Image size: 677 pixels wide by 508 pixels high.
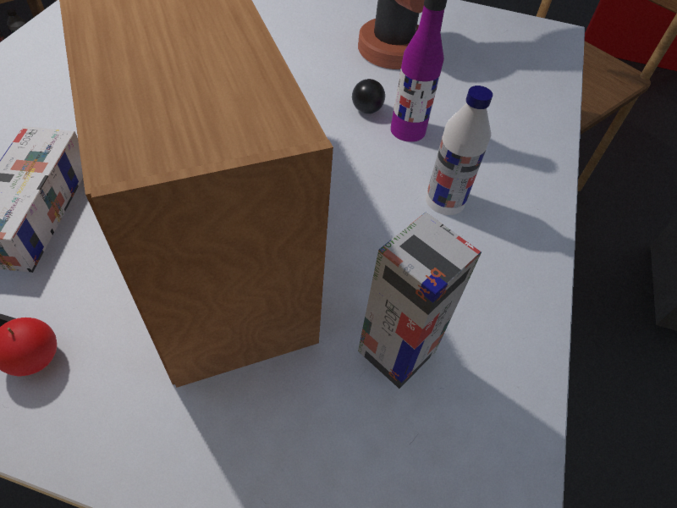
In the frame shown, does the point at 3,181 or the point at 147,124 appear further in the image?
the point at 3,181

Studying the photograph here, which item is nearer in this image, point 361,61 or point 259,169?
point 259,169

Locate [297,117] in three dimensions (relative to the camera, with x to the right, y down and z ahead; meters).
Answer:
(-0.032, -0.106, 0.406)

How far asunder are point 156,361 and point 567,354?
1.614ft

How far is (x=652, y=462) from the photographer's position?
1303 mm

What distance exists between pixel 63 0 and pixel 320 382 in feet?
1.517

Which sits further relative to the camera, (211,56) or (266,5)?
(266,5)

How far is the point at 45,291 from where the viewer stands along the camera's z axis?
64.9cm

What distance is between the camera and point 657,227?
179.5 centimetres

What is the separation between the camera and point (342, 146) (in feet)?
2.778

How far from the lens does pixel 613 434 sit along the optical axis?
4.397 feet

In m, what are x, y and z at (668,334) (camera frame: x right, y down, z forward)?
(0.966, 0.234, 1.536)

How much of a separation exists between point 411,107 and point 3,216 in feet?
1.892

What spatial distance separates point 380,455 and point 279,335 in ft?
0.547

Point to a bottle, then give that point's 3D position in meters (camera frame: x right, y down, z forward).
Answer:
(460,153), at (0.158, -0.130, 0.678)

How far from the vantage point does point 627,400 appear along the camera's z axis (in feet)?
4.591

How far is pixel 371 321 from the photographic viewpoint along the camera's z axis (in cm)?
55.6

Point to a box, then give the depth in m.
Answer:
(35,192), 0.658 m

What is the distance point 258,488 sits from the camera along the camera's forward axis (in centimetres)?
52.7
